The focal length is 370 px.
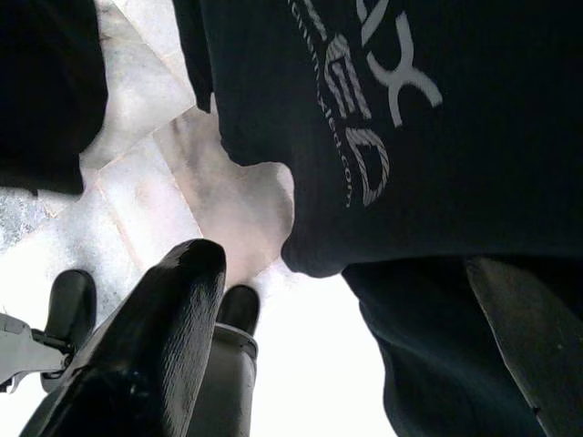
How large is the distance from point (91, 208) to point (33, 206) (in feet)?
0.30

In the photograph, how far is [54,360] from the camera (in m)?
0.51

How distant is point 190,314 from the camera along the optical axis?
0.07m

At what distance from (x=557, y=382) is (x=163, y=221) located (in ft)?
2.02

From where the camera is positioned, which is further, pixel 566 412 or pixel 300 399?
pixel 300 399

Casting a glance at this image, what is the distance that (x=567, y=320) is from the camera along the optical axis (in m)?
0.07

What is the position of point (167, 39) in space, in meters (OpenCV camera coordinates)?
(-0.219, -0.302, 0.643)

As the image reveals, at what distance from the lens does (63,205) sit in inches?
23.89

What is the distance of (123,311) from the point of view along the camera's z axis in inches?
2.49

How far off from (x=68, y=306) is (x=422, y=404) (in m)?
0.59

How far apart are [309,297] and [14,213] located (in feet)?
1.66

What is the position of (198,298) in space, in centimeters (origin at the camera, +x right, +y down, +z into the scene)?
(-1.9, 1.8, 7.4)

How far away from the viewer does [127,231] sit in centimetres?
61.7

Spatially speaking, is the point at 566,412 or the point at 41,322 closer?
the point at 566,412

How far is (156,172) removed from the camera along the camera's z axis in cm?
62.7

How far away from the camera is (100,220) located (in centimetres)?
61.3

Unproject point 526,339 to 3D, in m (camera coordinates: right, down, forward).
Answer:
(0.049, 0.027, 0.077)

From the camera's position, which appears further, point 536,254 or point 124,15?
point 124,15

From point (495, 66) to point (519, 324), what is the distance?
0.05 m

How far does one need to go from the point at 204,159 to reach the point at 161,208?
0.361 ft

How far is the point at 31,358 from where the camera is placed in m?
0.47
